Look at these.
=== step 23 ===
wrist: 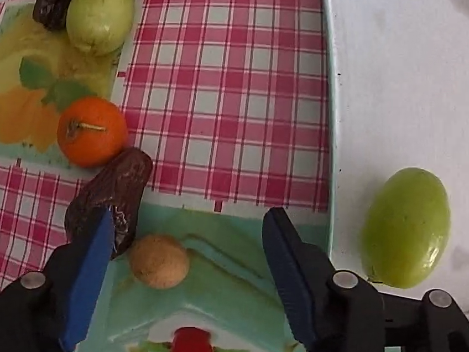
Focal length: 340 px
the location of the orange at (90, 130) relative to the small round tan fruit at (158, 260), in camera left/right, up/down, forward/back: 3.2 centimeters left, 5.6 centimeters up and 1.4 centimeters forward
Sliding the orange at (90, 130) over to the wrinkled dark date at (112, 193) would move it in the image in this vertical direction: down.
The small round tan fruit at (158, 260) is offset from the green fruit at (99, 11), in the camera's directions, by 3.3 centimeters right, 11.7 centimeters down and 2.7 centimeters back.
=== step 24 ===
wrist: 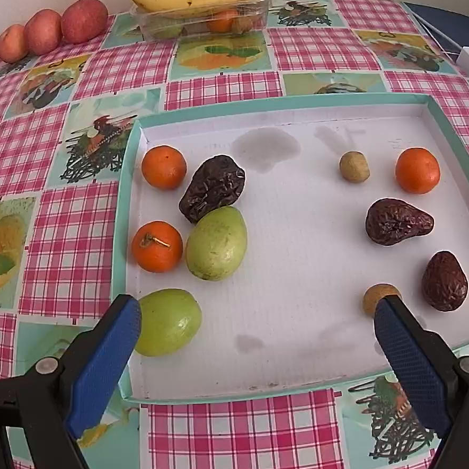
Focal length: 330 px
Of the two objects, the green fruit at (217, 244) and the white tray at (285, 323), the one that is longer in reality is the white tray.
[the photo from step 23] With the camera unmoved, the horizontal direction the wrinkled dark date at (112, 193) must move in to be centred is right.
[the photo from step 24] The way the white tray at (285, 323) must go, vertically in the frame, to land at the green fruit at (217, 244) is up.
